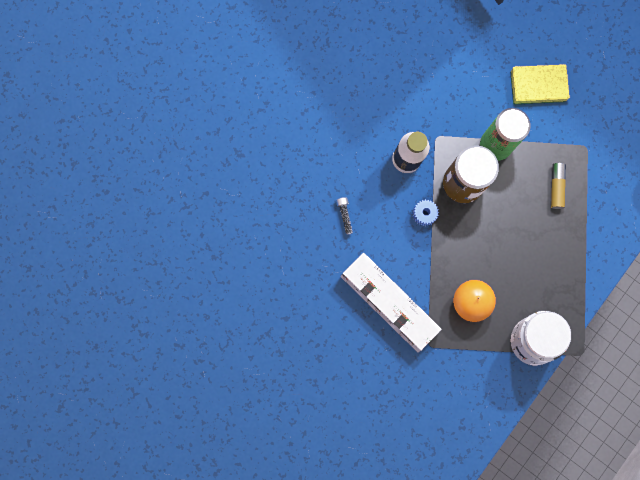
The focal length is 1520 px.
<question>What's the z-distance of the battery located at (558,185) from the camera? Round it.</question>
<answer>238 centimeters</answer>
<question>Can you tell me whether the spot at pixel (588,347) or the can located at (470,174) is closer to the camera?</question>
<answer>the can located at (470,174)</answer>
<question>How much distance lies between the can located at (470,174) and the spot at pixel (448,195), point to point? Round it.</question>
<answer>12 centimeters</answer>
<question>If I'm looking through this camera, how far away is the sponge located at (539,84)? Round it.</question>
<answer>240 centimeters</answer>
